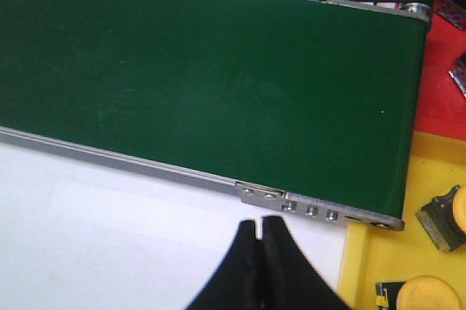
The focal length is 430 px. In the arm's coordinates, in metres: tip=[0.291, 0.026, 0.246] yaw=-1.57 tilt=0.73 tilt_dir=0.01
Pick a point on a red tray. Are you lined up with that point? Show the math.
Red tray: pixel (433, 50)
Spot straight below the gripper: (271, 281)
Offset right in the image ≈ 0.151 m
Offset up in the image ≈ 0.196 m
Image right, in the arm's axes = (cos(yaw), sin(yaw)) = (cos(-1.57), sin(-1.57)) = (0.001, -1.000)
Image up, in the arm's axes = (-sin(yaw), cos(yaw)) = (1.000, 0.001)
Move = offset right × image right + offset up × image up = 0.151 × (0.001, -1.000) + 0.196 × (1.000, 0.001) = (0.196, -0.151) m
Target = tip + move = (0.291, 0.026) + (0.196, -0.151) = (0.487, -0.125) m
Length of the move = √(0.196² + (-0.151)²) = 0.247 m
Lined up (within 0.02 m)? 0.247 ≥ 0.02, so no
